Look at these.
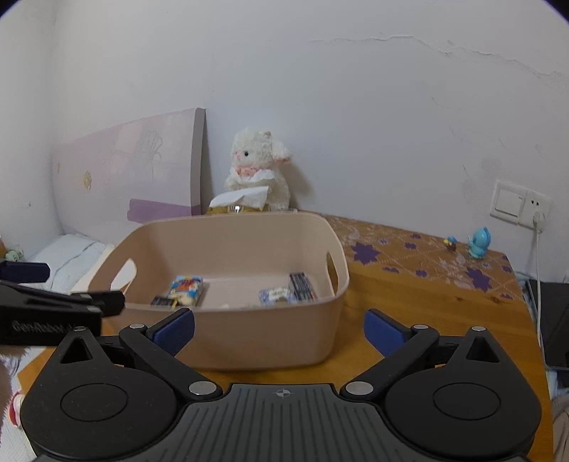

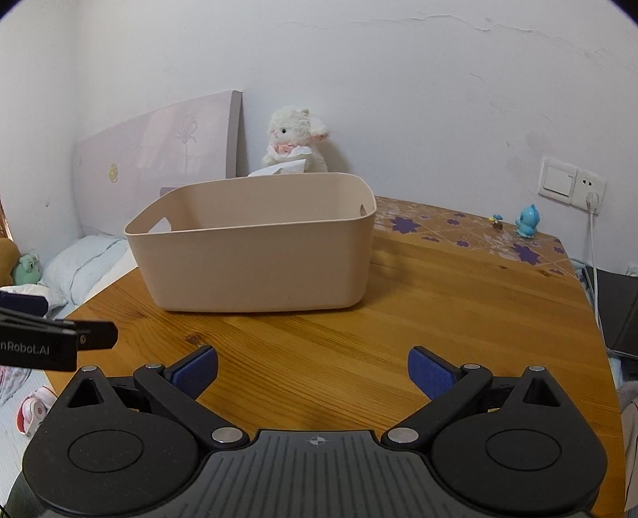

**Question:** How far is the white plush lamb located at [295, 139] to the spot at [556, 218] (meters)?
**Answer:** 0.633 m

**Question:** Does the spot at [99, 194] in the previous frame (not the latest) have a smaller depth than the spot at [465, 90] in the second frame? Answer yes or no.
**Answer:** No

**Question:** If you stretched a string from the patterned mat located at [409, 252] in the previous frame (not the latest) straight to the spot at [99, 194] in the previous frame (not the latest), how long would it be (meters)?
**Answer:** 1.240 m

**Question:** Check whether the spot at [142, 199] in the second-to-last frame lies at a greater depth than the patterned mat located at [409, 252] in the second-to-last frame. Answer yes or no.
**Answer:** Yes

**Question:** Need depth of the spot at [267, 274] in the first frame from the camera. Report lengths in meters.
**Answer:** 0.446 m

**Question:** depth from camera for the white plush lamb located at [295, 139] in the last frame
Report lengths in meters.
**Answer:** 0.625 m

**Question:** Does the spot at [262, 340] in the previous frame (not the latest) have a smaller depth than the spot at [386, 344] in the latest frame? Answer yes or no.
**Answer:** Yes

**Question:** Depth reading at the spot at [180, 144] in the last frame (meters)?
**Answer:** 0.833 m

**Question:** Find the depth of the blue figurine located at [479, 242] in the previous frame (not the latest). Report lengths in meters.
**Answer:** 0.469 m

